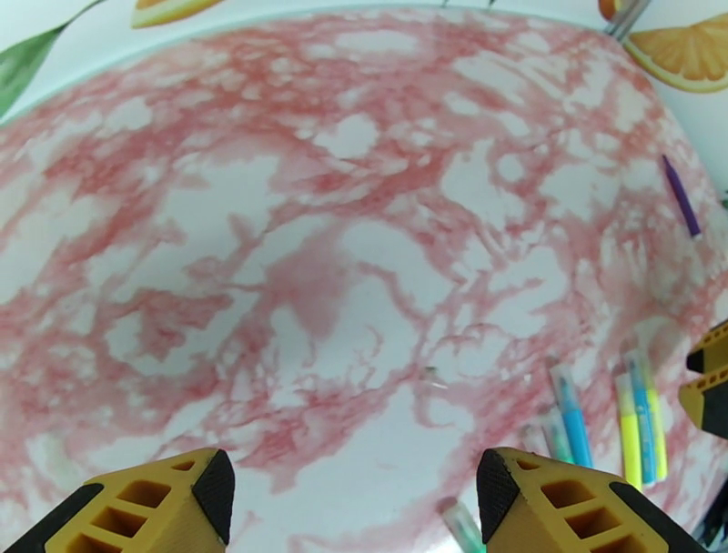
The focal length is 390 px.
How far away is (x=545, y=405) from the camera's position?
0.777 feet

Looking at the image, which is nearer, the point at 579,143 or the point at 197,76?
the point at 197,76

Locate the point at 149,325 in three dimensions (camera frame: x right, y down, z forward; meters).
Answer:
(-0.127, 0.027, 0.212)

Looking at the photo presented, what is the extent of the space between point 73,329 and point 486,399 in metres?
0.277

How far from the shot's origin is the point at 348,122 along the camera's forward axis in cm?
27.9

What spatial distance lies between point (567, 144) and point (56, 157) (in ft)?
1.542

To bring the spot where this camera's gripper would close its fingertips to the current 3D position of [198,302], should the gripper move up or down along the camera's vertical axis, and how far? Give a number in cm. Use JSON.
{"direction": "up", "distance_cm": 3.6}

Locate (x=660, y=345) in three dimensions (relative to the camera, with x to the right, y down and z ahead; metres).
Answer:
(0.291, 0.060, 0.272)

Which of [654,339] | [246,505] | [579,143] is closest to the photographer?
[246,505]

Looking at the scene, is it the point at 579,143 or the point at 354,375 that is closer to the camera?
the point at 354,375

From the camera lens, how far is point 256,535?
18.5cm

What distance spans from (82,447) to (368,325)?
20.7cm

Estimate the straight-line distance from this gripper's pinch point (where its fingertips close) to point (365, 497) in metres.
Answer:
0.138

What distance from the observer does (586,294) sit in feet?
0.887

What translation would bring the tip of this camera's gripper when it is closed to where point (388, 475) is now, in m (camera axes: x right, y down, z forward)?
(0.017, 0.067, 0.119)

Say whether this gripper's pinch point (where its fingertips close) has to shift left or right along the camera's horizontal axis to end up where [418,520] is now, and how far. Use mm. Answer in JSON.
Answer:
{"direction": "right", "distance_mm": 36}

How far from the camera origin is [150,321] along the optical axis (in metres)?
0.213

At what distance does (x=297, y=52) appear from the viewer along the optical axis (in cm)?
29.5

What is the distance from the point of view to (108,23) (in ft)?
0.782

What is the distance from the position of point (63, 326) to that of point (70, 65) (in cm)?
27.2

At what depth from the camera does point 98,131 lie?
0.244 m

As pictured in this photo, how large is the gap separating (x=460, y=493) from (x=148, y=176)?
302 mm

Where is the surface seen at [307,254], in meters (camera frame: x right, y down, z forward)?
(-0.030, -0.017, 0.242)

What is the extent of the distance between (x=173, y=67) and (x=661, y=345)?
1.706 feet

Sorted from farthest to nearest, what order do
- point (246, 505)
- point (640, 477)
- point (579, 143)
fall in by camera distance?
point (579, 143) → point (640, 477) → point (246, 505)

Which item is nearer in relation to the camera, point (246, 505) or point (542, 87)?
point (246, 505)

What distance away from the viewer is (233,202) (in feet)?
0.801
